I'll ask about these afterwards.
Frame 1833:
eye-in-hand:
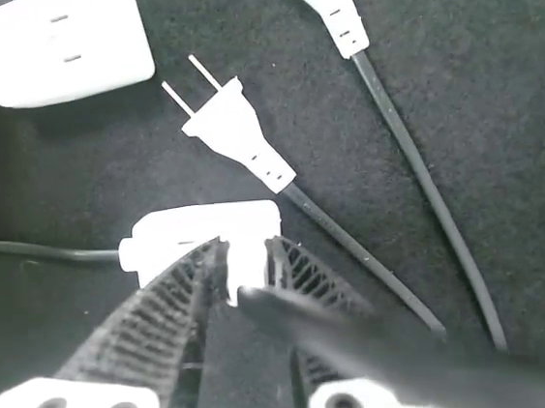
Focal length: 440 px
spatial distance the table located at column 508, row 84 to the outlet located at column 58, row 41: 143 mm
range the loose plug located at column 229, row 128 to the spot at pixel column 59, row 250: 80 mm
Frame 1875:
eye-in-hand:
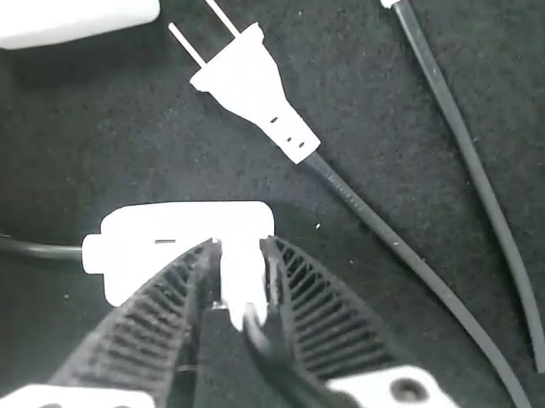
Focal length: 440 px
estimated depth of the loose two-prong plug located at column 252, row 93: 125 mm
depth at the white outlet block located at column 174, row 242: 133 mm
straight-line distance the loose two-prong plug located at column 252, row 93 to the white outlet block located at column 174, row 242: 50 mm
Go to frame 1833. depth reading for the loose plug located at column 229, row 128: 147 mm
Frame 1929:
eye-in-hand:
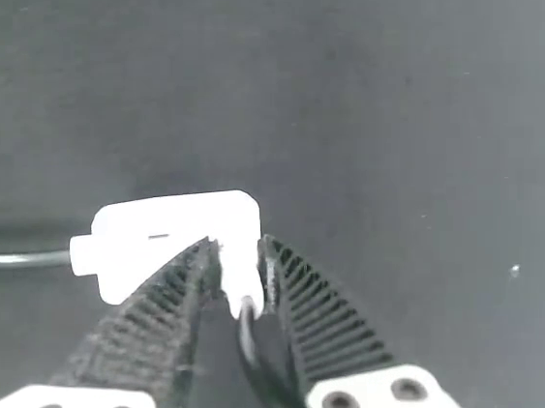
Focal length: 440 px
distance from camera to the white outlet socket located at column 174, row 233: 138 mm
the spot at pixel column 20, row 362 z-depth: 146 mm
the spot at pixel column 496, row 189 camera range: 249 mm
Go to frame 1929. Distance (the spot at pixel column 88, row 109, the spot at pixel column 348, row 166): 114 mm
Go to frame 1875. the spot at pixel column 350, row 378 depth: 80 mm
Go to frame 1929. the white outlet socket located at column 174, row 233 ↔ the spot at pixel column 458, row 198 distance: 164 mm
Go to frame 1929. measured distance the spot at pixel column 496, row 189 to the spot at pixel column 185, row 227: 190 mm
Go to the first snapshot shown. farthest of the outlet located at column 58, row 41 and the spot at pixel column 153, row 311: The outlet located at column 58, row 41
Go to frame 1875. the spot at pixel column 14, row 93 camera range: 132 mm
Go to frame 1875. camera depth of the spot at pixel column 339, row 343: 89 mm
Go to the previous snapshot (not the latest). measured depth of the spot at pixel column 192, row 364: 92 mm
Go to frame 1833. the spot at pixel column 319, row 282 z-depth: 111 mm
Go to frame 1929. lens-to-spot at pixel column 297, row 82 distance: 192 mm
